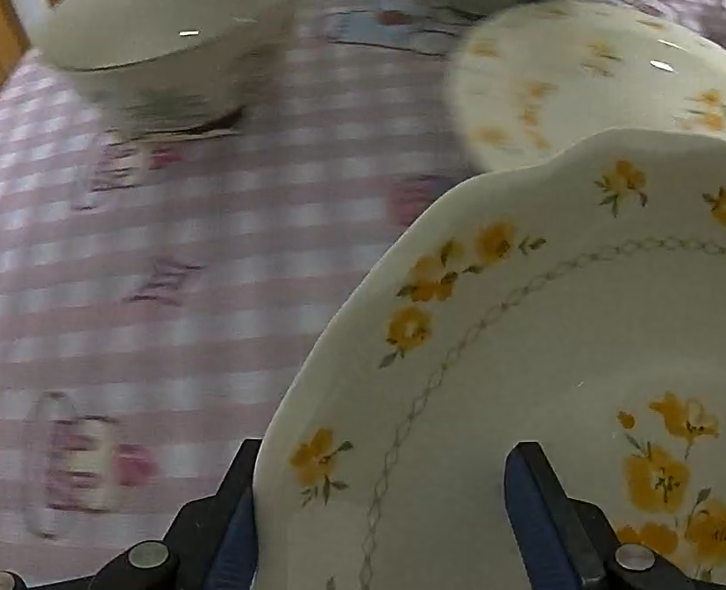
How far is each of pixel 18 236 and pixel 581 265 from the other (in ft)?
0.784

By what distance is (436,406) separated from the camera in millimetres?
120

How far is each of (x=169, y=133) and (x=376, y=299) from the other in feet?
0.607

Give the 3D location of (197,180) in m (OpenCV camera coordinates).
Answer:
(-0.074, -0.052, 0.231)

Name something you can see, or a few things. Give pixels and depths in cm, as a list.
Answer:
- scalloped plate (629, 401): 12.6 cm
- worktop (174, 260): 20.9 cm

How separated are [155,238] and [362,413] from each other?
0.144m

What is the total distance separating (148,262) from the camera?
208 millimetres

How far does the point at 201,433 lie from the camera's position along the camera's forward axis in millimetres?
172

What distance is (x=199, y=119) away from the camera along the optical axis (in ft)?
0.693

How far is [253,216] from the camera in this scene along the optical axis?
0.219 metres

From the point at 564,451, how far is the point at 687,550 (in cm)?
4.7

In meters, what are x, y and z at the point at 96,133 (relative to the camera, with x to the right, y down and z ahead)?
(-0.142, -0.086, 0.253)

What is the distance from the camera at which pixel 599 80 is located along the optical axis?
0.816 ft

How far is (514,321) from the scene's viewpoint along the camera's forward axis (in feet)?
0.408

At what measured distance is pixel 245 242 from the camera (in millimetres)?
212

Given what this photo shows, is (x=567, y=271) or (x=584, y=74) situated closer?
(x=567, y=271)

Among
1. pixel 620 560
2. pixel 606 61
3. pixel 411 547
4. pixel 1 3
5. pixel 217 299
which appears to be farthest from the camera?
pixel 1 3

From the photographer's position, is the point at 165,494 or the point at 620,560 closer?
the point at 620,560
